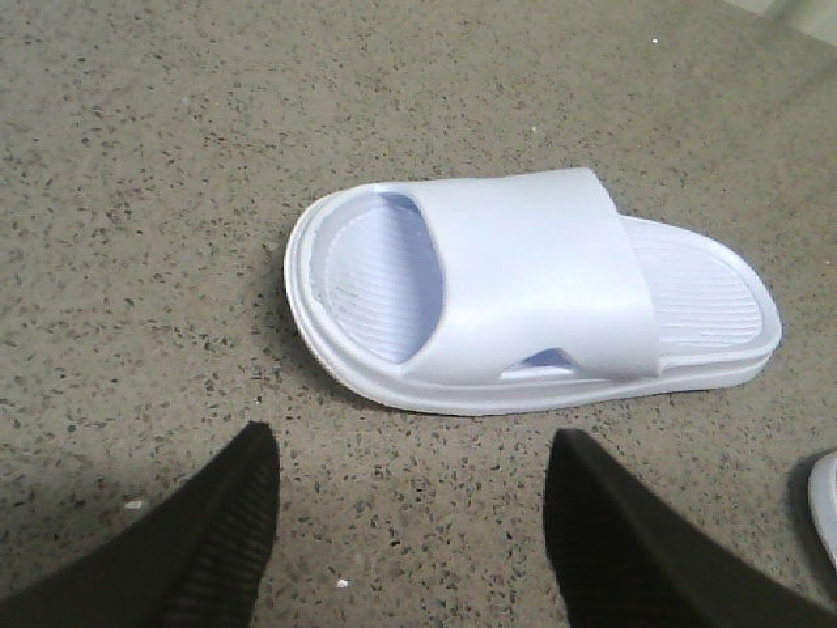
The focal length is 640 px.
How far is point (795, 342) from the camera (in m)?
0.359
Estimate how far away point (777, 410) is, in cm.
32.2
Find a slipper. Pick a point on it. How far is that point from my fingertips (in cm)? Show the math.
Where the fingertips would meet: at (417, 471), depth ≈ 11.6 cm
Slipper: at (454, 295), depth ≈ 21.0 cm
Ahead = object depth - fingertip depth = 21.0 - 11.6 = 9.4 cm
Right of the fingertips ≈ 1.2 cm
Down from the fingertips ≈ -3.1 cm
Distance = √(ahead² + right² + down²) = √(9.4² + 1.2² + (-3.1)²) = 10.0 cm
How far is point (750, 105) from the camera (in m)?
0.497
